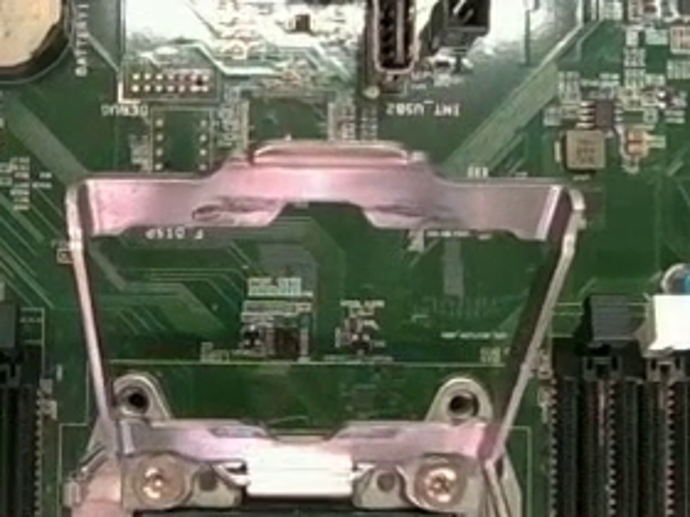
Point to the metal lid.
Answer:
(314, 180)

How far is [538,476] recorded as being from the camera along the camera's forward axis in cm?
16.8

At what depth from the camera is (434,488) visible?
161 mm

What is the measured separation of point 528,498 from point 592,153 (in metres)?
0.06

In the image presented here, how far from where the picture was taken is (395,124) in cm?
17.2

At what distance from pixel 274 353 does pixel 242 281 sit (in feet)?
0.04

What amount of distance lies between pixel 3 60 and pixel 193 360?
5.9 cm

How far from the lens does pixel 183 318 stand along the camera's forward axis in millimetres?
165

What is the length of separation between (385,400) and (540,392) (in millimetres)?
26

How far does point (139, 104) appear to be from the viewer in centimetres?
16.7

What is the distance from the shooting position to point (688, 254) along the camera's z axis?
0.18m

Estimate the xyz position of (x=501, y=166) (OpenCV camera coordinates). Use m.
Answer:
(0.027, -0.016, 0.173)

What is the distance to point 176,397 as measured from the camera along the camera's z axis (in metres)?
0.16

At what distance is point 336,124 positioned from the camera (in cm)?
17.0

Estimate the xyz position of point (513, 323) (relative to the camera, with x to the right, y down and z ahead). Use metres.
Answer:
(0.029, 0.011, 0.171)
